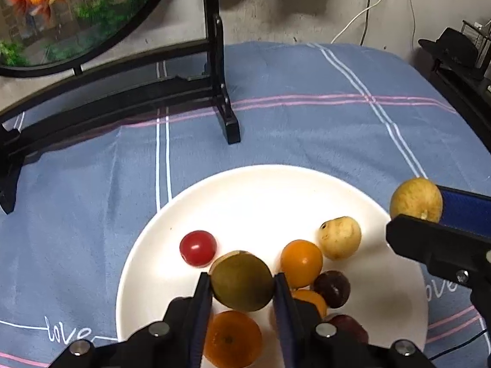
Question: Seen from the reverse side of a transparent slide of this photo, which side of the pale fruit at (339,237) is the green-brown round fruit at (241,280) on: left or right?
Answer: right

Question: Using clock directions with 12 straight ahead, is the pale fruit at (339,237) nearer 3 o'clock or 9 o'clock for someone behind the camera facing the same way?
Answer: 3 o'clock

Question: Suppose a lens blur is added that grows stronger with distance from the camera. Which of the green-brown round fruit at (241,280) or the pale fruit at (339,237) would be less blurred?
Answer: the green-brown round fruit

